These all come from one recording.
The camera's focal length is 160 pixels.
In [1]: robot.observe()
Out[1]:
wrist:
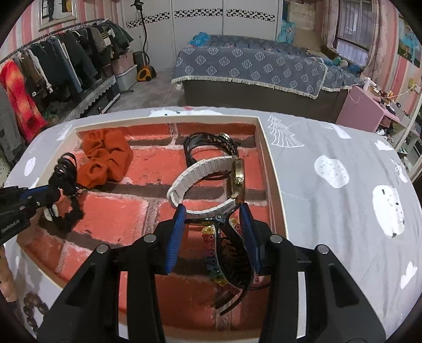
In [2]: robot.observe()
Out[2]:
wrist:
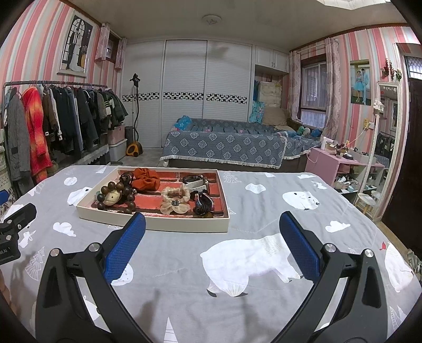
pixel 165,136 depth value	139 in
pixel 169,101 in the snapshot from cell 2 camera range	129 in
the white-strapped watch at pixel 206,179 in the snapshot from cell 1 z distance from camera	7 in
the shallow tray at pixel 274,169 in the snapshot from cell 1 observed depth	6 in
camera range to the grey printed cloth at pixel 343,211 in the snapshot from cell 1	6 in
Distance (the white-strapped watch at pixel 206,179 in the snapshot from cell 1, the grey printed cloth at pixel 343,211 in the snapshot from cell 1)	7 in
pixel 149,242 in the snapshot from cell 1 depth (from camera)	3 in
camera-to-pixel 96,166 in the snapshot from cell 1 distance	6 in
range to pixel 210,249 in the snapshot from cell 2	10 in
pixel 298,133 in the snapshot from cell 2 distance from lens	109 in
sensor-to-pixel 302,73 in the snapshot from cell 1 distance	41 in
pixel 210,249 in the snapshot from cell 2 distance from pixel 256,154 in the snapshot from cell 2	61 in
